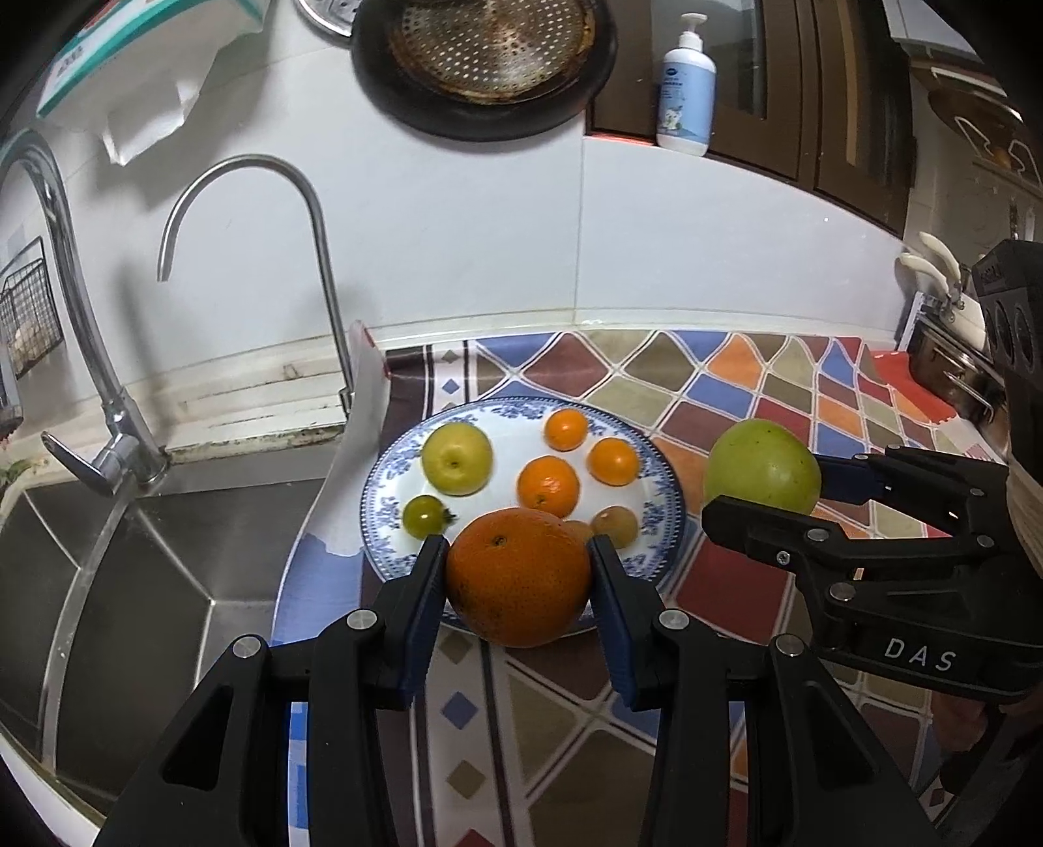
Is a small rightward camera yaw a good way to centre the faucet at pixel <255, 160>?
no
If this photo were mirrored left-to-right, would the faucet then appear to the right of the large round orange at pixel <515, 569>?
yes
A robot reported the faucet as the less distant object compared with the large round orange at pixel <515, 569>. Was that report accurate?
no
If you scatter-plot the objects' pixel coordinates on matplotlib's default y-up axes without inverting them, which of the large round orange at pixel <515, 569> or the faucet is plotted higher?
the large round orange
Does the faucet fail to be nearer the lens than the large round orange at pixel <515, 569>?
yes
